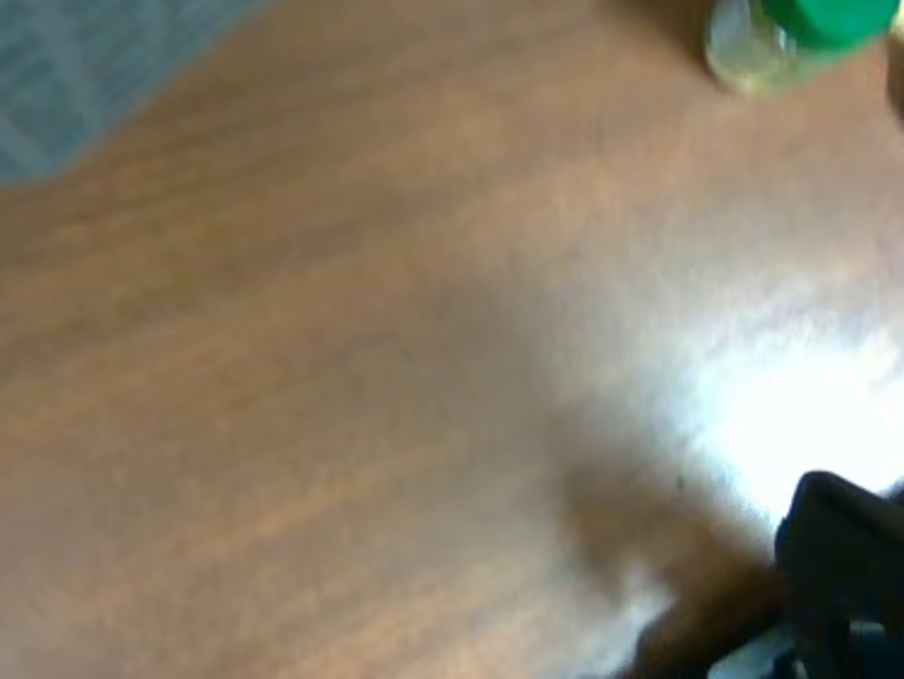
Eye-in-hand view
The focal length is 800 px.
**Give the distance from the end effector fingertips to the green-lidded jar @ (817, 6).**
roughly 39.5 cm

